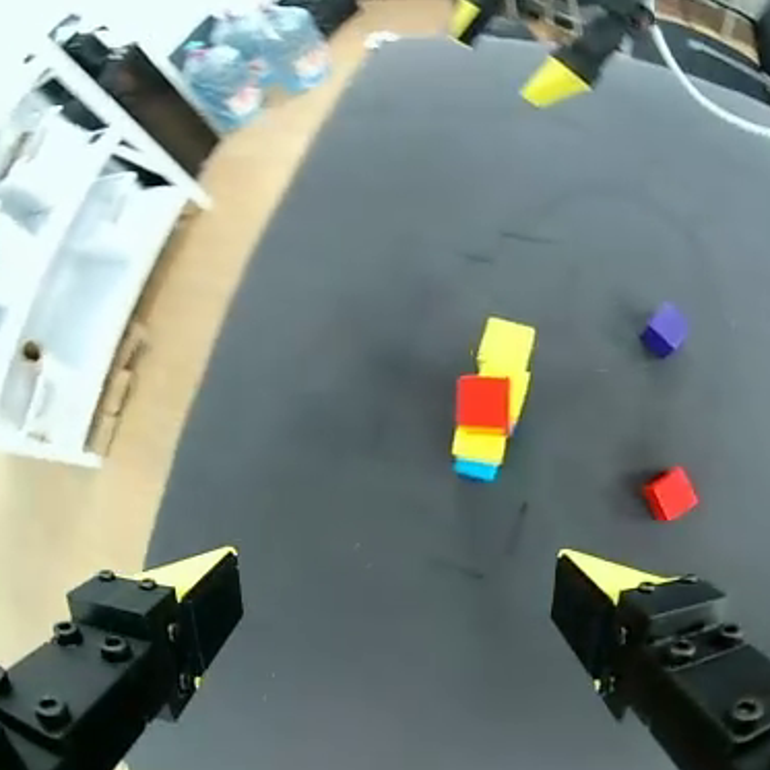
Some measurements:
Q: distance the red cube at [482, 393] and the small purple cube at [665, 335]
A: 184 millimeters
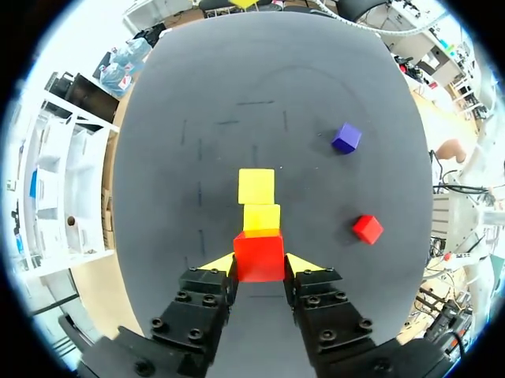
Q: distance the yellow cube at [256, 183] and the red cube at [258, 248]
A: 59 millimeters
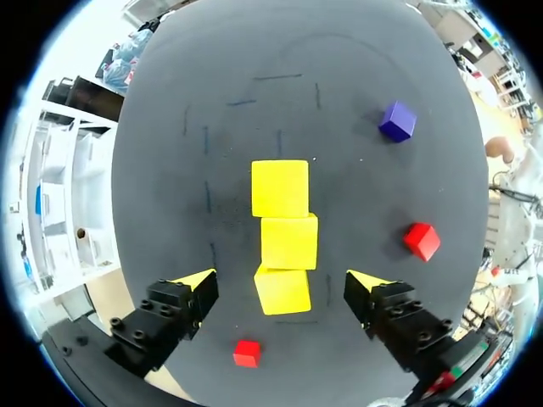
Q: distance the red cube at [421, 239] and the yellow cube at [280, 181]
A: 163 millimeters
